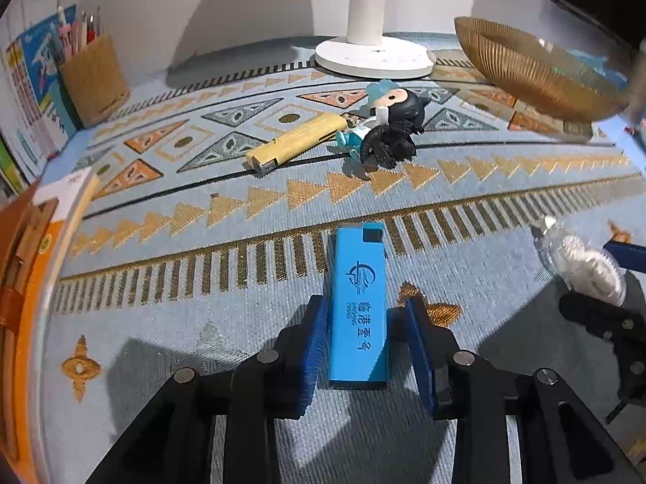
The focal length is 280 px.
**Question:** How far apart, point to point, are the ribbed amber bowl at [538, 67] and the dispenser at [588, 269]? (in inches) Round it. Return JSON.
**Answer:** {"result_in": 8}

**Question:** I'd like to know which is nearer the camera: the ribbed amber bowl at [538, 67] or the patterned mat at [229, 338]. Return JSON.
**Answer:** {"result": "patterned mat"}

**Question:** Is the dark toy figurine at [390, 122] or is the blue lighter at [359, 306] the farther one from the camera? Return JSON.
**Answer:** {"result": "dark toy figurine"}

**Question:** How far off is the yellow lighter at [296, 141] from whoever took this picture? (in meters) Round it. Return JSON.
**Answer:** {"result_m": 0.19}

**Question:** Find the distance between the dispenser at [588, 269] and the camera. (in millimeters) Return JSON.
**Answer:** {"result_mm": 133}

